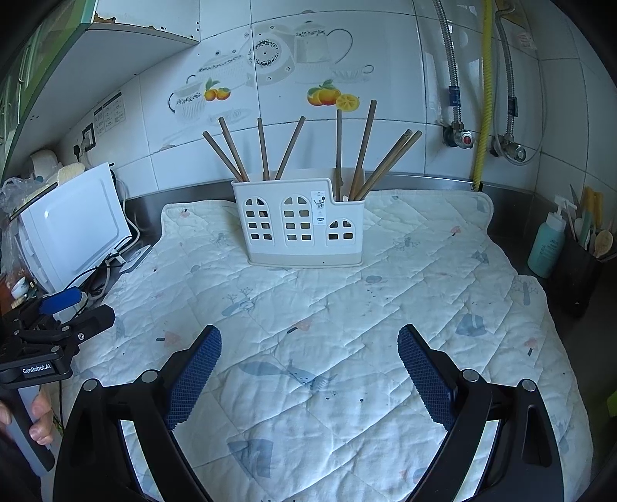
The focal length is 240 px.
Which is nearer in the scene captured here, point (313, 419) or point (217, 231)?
point (313, 419)

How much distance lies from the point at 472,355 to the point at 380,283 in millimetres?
168

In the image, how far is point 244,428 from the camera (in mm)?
174

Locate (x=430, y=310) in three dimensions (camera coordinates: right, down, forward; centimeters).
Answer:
(15.9, 6.2, 27.5)

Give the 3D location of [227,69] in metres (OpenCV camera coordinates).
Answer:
(-0.168, -0.403, 0.353)

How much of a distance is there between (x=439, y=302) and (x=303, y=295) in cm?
18.9

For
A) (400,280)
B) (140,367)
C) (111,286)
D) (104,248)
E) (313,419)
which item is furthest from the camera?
(104,248)

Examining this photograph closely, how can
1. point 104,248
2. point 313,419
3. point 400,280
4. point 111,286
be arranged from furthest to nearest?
point 104,248 > point 111,286 > point 400,280 > point 313,419

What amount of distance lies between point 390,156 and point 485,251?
294 mm

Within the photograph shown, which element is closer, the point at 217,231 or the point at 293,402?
the point at 293,402

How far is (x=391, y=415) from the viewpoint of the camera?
0.173m

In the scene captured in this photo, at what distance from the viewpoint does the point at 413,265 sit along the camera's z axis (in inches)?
14.06

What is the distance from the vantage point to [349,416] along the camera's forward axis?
0.180m

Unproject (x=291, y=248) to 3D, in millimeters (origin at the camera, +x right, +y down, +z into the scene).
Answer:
(-25, -22, 367)

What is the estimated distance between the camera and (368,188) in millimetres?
298

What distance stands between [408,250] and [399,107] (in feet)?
0.912

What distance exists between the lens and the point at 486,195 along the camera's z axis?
380mm

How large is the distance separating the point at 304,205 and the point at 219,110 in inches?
12.69

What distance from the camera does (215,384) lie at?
0.215 meters

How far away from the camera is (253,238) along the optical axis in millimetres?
373

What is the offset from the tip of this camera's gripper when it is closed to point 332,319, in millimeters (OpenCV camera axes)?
(30, 33, 154)

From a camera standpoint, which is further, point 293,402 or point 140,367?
point 140,367

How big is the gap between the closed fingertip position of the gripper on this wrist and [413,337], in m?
0.058

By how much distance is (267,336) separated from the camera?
0.268 meters

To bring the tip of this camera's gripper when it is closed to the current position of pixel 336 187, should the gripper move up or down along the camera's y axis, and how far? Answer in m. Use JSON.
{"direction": "up", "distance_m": 0.151}

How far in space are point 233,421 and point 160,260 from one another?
385mm

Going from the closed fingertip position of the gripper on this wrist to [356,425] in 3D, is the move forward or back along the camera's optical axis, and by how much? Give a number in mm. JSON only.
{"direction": "forward", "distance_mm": 42}
